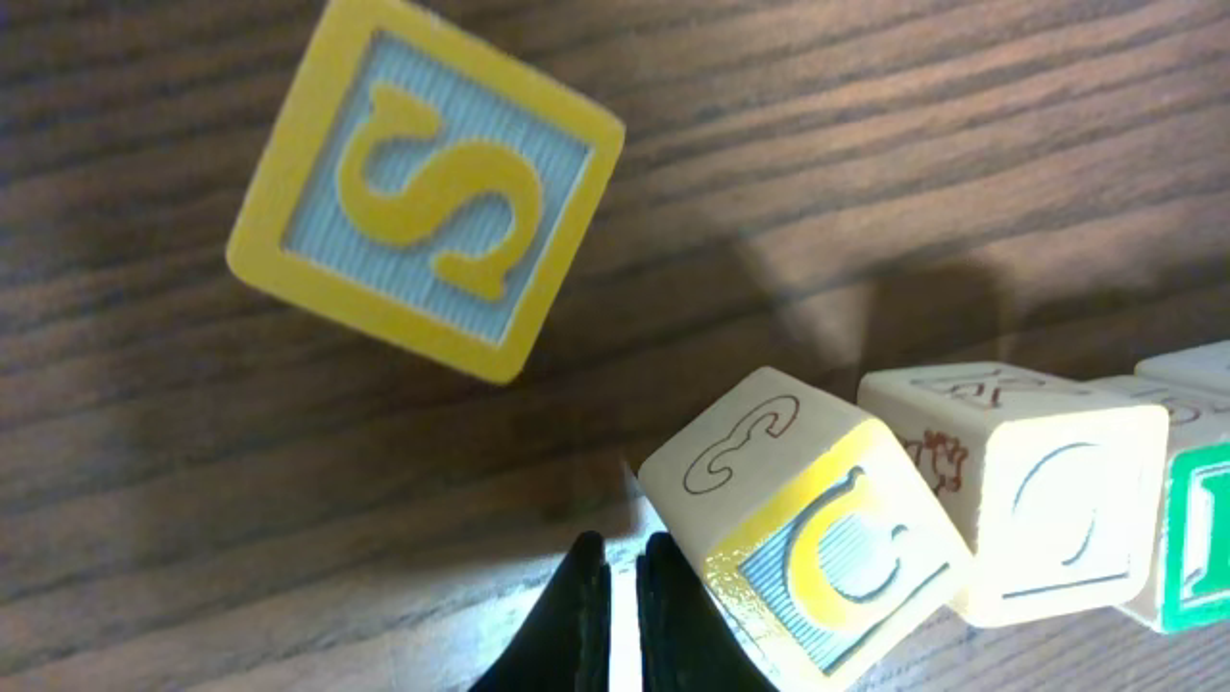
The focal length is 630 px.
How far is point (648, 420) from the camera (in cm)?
10.1
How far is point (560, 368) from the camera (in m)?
0.097
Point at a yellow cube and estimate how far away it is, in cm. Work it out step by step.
Position in the image: (437, 162)
Edge pixels: (276, 121), (574, 251)
Size in the image = √((574 − 276)² + (251 − 121)²) = 325 px
True size ≈ 3.0 cm
Depth = focal length × true size / size in the image = 630 × 3.0 / 325 = 5.8 cm
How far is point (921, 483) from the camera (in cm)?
7.8
